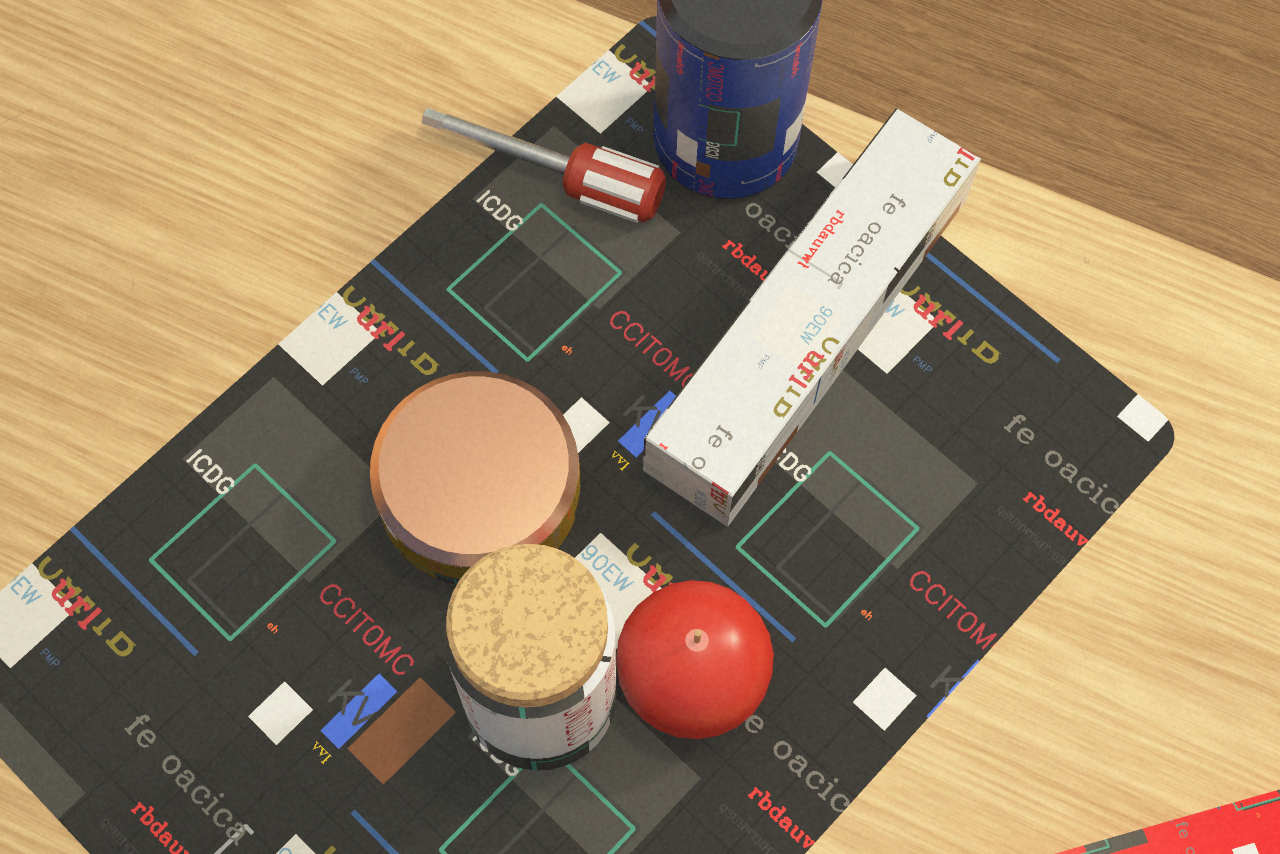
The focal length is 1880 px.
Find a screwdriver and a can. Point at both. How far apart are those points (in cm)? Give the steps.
Screwdriver: at (581, 171), depth ≈ 82.5 cm
Can: at (731, 90), depth ≈ 75.9 cm
Gap in the image plane ≈ 6.7 cm
Depth gap = 82.5 - 75.9 = 6.6 cm
Distance = √(gap in the image plane² + depth gap²) = √(6.7² + 6.6²) = 9.4 cm
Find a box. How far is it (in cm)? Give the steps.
Pixel: (809, 317)
Edges: (678, 493), (940, 135)
Apparent size = √((940 - 678)² + (493 - 135)²) = 444 px
Real size ≈ 19.4 cm
Depth = focal length × real size / apparent size = 1880 × 19.4 / 444 = 82.1 cm
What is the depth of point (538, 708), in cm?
66.0
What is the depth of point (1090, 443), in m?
0.805
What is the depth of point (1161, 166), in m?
1.757
